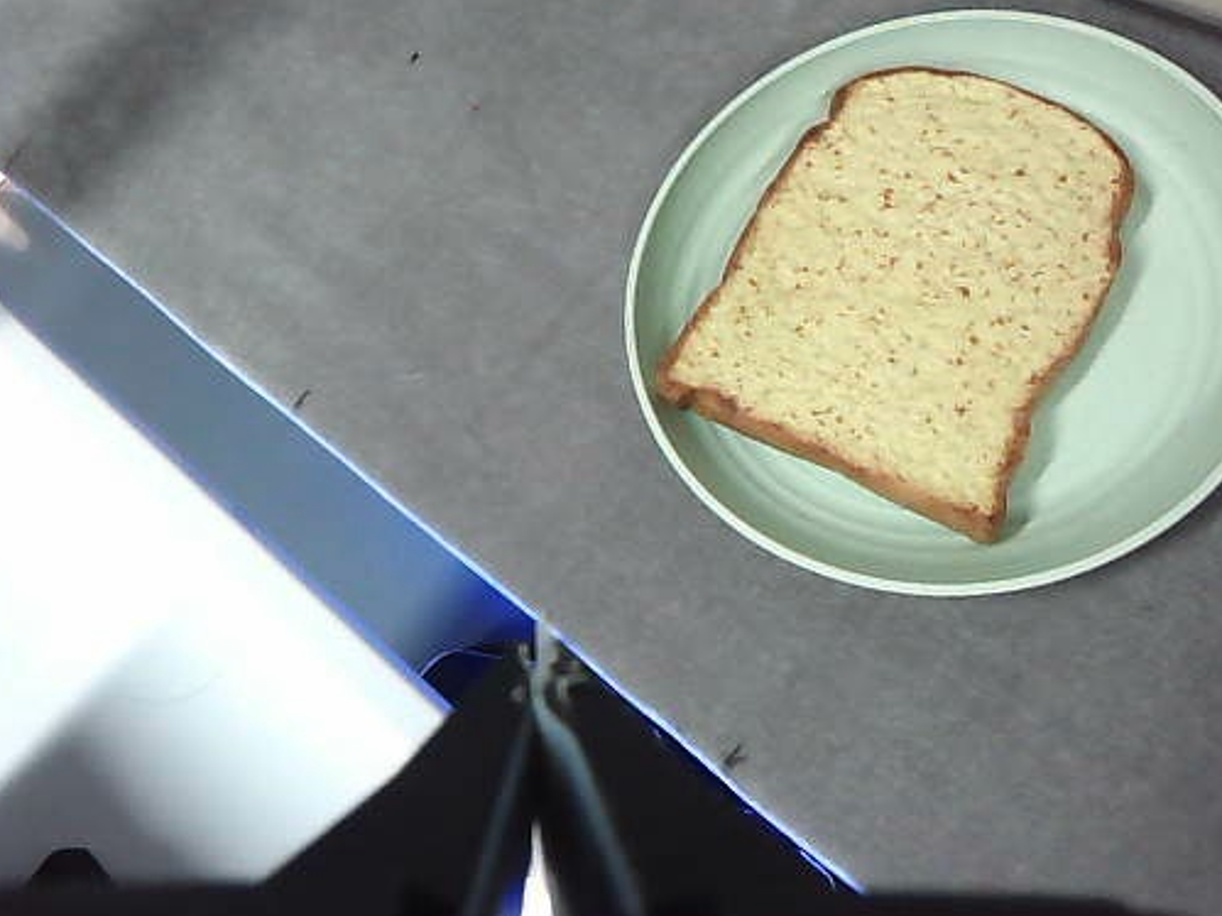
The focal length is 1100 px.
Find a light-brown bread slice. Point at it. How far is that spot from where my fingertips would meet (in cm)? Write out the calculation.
Where the fingertips would meet: at (540, 672), depth ≈ 13.4 cm
Light-brown bread slice: at (922, 268), depth ≈ 35.6 cm
Forward = object depth − fingertip depth = 35.6 − 13.4 = 22.2 cm
Right of the fingertips ≈ 12.2 cm
Down from the fingertips ≈ -8.7 cm
Distance = √(forward² + right² + down²) = √(22.2² + 12.2² + (-8.7)²) = 26.8 cm
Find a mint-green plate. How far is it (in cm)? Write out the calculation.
Location: (1166, 395)
Edges: (962, 13), (962, 593)
Span in pixels = 593 − 13 = 580 px
Physical span ≈ 19.5 cm
Depth = focal length × physical span ÷ span in pixels = 1100 × 19.5 ÷ 580 = 37.0 cm
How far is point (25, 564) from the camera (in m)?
0.460
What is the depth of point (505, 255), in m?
0.431
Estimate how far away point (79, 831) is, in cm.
41.8
